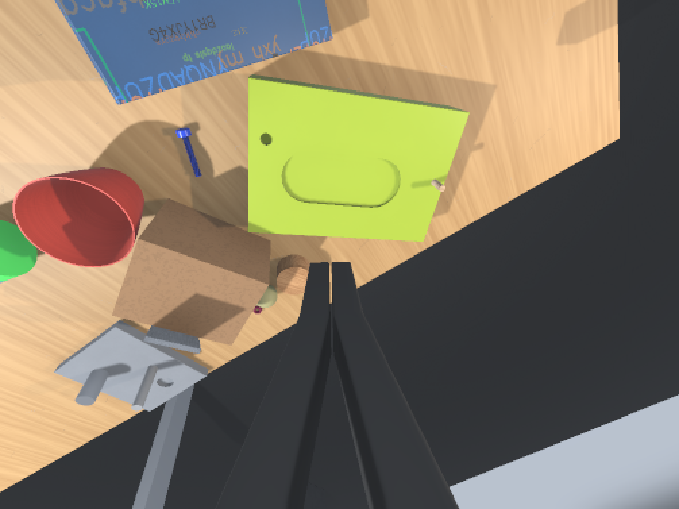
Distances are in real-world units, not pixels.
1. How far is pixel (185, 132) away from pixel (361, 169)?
15.4 cm
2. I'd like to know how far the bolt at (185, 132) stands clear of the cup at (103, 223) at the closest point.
5.2 cm
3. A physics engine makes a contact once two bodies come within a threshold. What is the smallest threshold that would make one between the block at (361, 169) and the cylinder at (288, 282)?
4.9 cm
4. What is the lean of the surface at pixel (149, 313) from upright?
90 degrees
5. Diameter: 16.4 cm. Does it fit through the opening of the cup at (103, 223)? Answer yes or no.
no
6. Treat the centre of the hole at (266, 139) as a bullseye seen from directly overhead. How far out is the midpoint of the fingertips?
3.5 cm
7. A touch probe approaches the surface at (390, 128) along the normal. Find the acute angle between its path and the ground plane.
90 degrees
